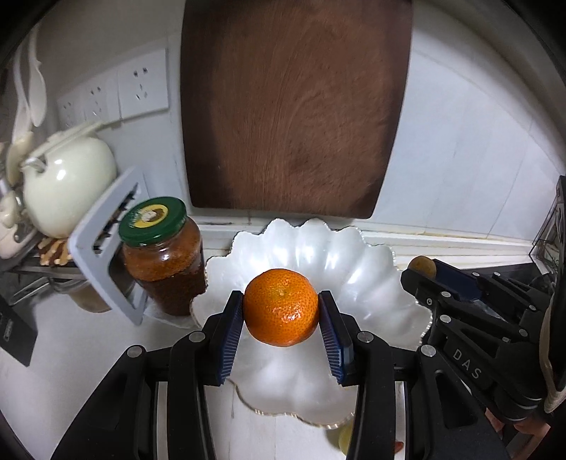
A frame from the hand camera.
Please tell me the depth of the surface at [362, 327] as seen from the camera. In cm, please. 26.5 cm.
From where the camera stands, is the surface at [416, 92] or the surface at [161, 170] closer? The surface at [416, 92].
How much is the distance from the surface at [324, 243] to the surface at [110, 210] in cm? 30.7 cm.
what is distance of the surface at [390, 232] to the camera
In cm, please. 37.0 cm.
Which of the surface at [324, 243] and the surface at [306, 408] is the camera farther from? The surface at [324, 243].
Find the distance between the surface at [390, 232] and the surface at [416, 92]. In cm, please. 25.3 cm.
From where this photo was taken, how far away is the surface at [110, 210] in cm? 19.4 cm.
Please give distance of the surface at [362, 327] from the surface at [306, 408]. In cm, please. 14.1 cm.
